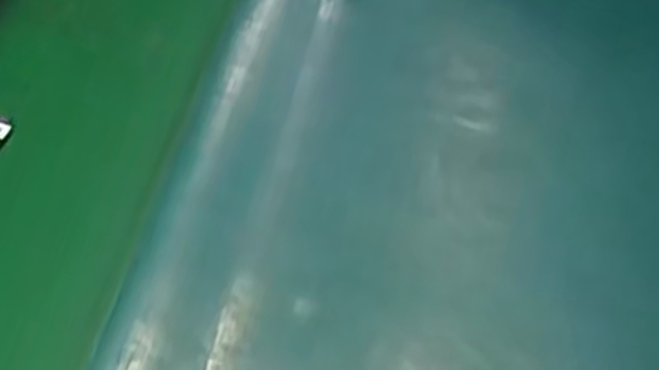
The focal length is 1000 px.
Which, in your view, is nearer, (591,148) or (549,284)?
(549,284)

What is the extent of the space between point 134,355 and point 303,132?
0.13 meters

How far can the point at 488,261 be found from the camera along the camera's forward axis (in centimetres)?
40.0

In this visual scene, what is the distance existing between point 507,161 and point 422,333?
9.5 cm

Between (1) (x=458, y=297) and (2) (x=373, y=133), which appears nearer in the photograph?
(1) (x=458, y=297)

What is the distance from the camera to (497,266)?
39.9 cm

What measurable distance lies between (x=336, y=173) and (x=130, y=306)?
0.10 meters

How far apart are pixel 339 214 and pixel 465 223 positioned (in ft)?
0.16

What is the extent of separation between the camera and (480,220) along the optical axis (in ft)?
1.35

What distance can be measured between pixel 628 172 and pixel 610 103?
4.0 centimetres

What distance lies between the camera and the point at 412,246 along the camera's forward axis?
0.40 m

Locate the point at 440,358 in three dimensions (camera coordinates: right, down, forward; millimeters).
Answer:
(37, 59, 368)

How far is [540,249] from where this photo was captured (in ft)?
1.33

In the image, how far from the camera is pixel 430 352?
0.37 meters

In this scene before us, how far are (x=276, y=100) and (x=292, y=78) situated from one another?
0.058 feet

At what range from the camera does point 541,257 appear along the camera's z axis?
1.327 ft

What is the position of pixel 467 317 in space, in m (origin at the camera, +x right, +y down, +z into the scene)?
(0.048, 0.047, 0.382)

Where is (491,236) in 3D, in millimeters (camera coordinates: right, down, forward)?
(61, 19, 407)

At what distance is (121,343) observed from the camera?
0.35m

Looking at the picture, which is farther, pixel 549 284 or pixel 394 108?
pixel 394 108

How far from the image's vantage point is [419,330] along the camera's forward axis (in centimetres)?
37.5
